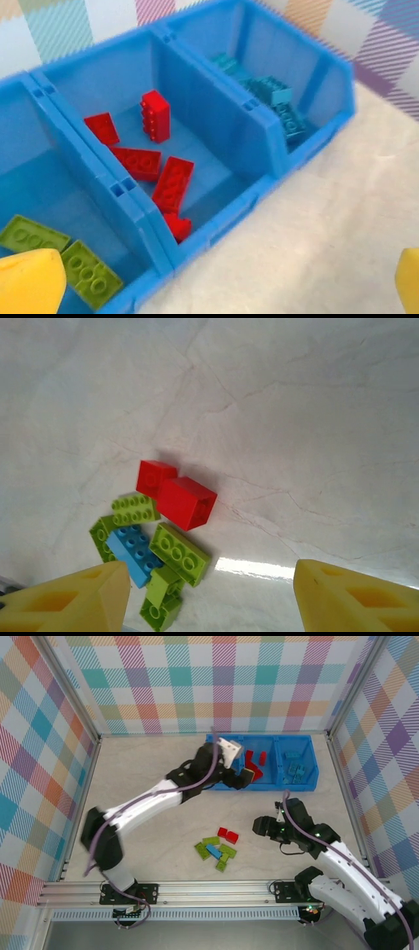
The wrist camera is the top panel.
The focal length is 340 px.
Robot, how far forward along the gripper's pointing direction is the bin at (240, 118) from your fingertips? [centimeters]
26.2 cm

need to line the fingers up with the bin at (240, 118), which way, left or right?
Right

